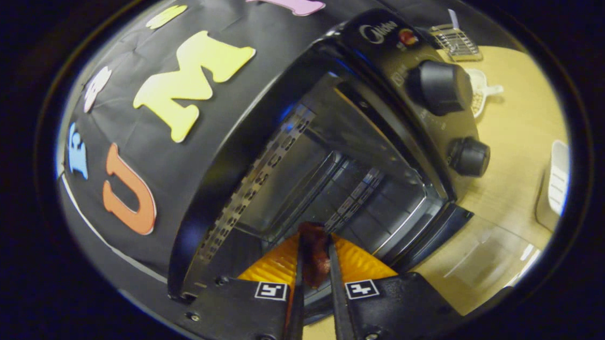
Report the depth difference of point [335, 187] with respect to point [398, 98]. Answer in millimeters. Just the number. 181
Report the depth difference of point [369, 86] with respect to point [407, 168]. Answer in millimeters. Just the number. -60
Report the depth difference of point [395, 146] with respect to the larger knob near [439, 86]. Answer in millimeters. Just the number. 55
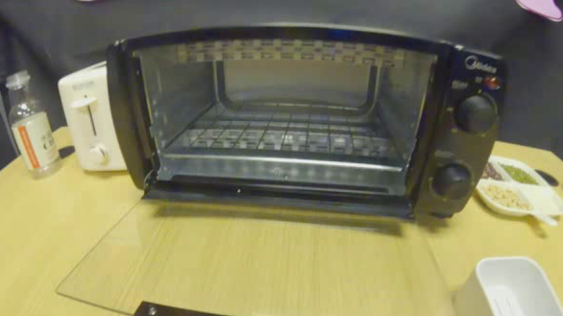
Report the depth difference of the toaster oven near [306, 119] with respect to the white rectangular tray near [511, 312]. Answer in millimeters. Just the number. 285
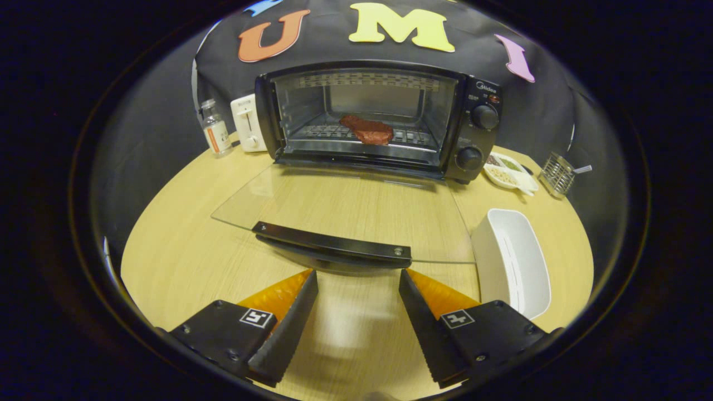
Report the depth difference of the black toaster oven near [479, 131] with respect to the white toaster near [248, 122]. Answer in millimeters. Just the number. -102
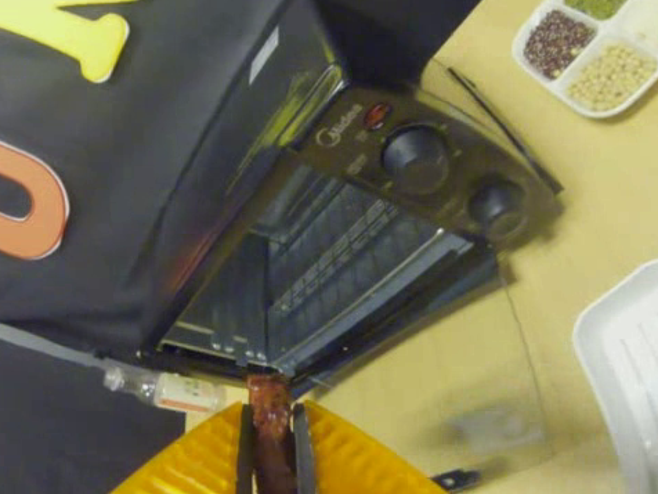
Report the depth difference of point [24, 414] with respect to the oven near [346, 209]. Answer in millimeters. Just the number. 213
